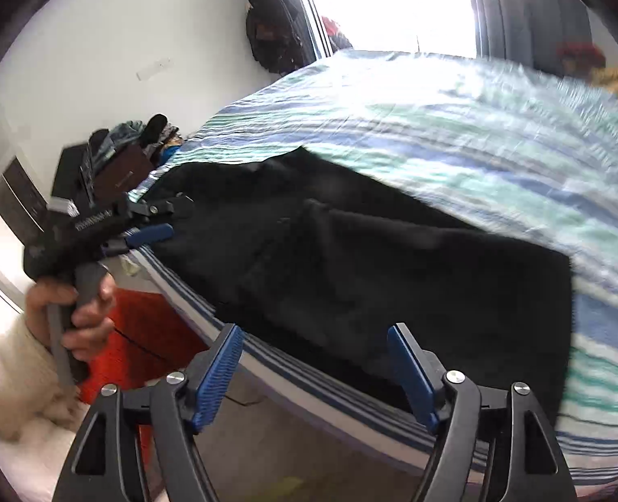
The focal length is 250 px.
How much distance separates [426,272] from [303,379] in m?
0.14

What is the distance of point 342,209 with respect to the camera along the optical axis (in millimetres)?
288

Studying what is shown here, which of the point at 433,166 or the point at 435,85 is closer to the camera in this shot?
the point at 433,166

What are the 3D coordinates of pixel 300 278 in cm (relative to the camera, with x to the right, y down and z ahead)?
(-0.8, 2.6, 23.8)

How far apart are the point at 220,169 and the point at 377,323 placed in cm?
34.3

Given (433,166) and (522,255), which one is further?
(433,166)

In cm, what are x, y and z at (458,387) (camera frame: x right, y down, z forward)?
(4.9, 4.5, 6.3)

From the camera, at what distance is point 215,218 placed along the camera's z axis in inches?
13.20

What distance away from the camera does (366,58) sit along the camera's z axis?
1104 millimetres

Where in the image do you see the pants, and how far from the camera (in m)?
[350,267], 0.234 m

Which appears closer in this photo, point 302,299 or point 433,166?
point 302,299

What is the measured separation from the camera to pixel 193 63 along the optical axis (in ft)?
5.03

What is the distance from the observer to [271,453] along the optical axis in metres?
0.53

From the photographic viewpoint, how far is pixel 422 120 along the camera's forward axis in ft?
1.38

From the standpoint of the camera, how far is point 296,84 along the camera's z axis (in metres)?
0.89

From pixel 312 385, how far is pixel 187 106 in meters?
2.26

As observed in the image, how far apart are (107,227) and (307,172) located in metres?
0.28

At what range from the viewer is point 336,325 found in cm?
19.8
